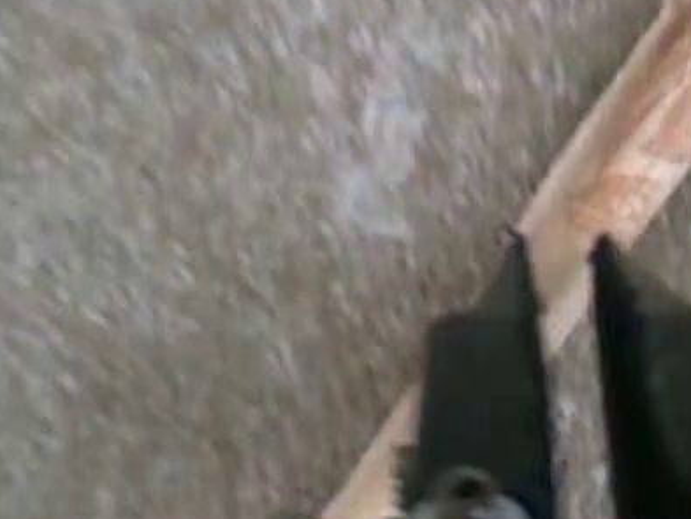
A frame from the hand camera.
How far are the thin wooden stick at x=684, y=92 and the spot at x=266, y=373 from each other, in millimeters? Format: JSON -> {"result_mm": 78}
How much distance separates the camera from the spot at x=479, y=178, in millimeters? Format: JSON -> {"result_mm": 146}
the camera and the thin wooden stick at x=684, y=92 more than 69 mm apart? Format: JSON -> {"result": true}
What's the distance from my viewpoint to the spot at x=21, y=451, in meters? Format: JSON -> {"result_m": 0.158}
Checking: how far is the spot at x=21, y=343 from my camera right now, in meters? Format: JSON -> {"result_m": 0.160}
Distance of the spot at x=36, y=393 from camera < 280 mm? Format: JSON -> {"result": true}
